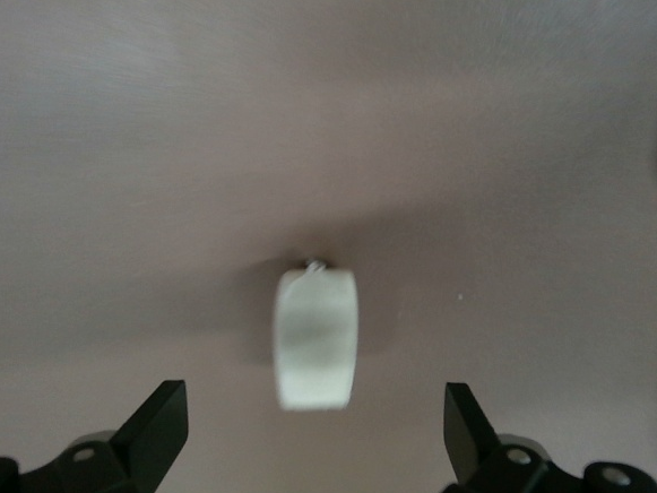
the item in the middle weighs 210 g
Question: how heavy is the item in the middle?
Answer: it weighs 210 g.

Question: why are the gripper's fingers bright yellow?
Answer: they aren't, they're black

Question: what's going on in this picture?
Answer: a pale, whitish object sits on a plain brownish-grey surface, with two dark gripper fingers poking in from the bottom corners.

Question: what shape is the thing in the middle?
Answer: roughly a rounded rectangle

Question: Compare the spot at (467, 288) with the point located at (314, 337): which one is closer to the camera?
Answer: the point located at (314, 337)

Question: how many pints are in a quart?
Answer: two pints

